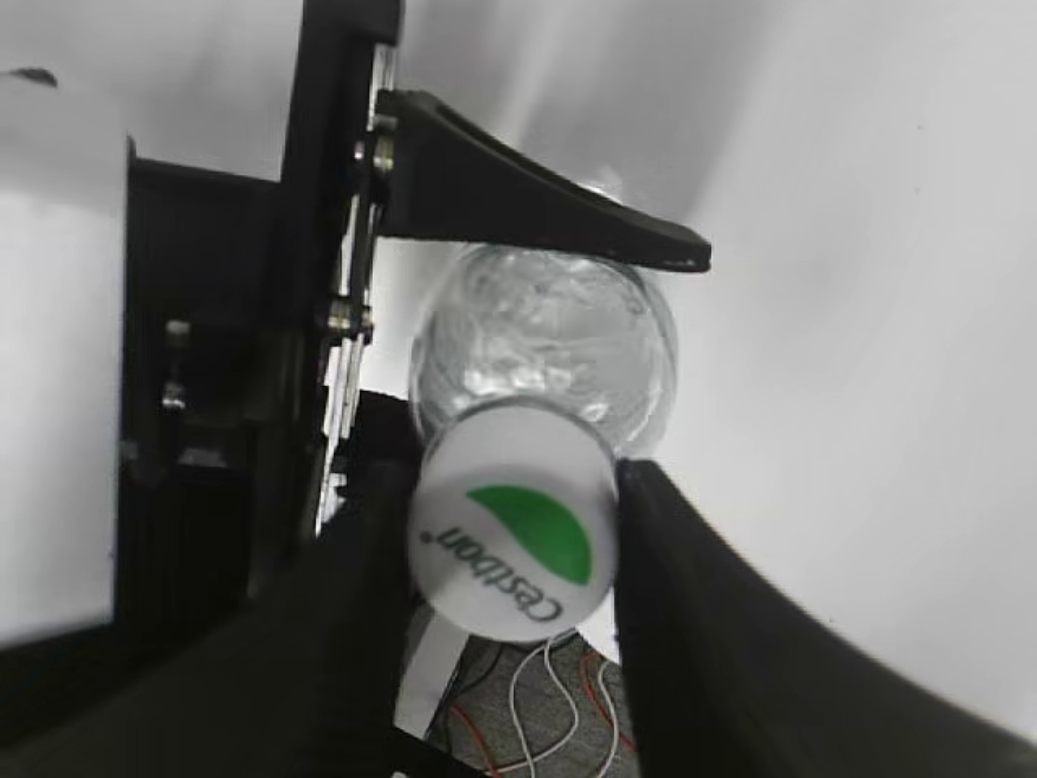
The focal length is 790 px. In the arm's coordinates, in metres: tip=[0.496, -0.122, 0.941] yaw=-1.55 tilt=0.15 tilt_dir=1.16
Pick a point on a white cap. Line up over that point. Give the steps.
White cap: pixel (512, 511)
Spot straight below the gripper: (514, 526)
Gap right in the picture: about 0.001 m
Gap up in the picture: about 0.010 m
Picture right, in the arm's axes = (cos(yaw), sin(yaw)) = (cos(-1.55), sin(-1.55)) = (0.021, -1.000)
Picture up, in the arm's axes = (-sin(yaw), cos(yaw)) = (1.000, 0.021)
Move = gap right * picture right + gap up * picture up = 0.001 * (0.021, -1.000) + 0.010 * (1.000, 0.021) = (0.010, -0.001) m
Target = tip + move = (0.496, -0.122) + (0.010, -0.001) = (0.506, -0.123) m
Length of the move = sqrt(0.010^2 + (-0.001)^2) = 0.010 m
Lined up to begin with (within 0.02 m)? 0.010 < 0.02, so yes
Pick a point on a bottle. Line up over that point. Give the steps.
Bottle: pixel (545, 365)
Spot straight below the gripper: (514, 526)
Gap right in the picture: about 0.001 m
Gap up in the picture: about 0.009 m
Picture right, in the arm's axes = (cos(yaw), sin(yaw)) = (cos(-1.55), sin(-1.55)) = (0.021, -1.000)
Picture up, in the arm's axes = (-sin(yaw), cos(yaw)) = (1.000, 0.021)
Move = gap right * picture right + gap up * picture up = 0.001 * (0.021, -1.000) + 0.009 * (1.000, 0.021) = (0.009, -0.001) m
Target = tip + move = (0.496, -0.122) + (0.009, -0.001) = (0.505, -0.123) m
Length of the move = sqrt(0.009^2 + (-0.001)^2) = 0.009 m
Lined up to begin with (within 0.02 m)? 0.009 < 0.02, so yes
